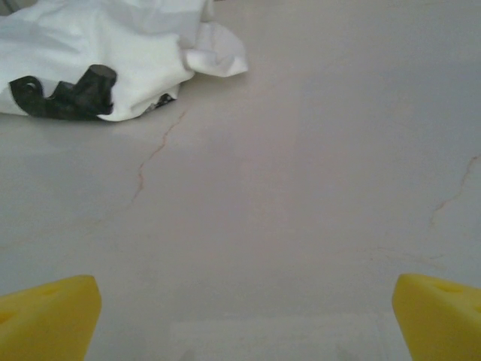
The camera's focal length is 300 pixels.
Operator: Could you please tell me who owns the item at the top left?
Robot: The photo can't show that.
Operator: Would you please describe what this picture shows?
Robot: A crumpled white cloth with a black print lies at the top left of a pale, glossy surface with thin reddish veins, with two yellow gripper fingers at the bottom corners.
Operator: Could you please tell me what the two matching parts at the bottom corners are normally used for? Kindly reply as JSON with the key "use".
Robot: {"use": "gripping and holding objects"}
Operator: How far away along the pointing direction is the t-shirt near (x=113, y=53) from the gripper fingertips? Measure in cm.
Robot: 17.7cm.
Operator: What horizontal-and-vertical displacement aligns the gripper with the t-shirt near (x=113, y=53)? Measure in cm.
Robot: 10.2cm to the left / 6.2cm up.
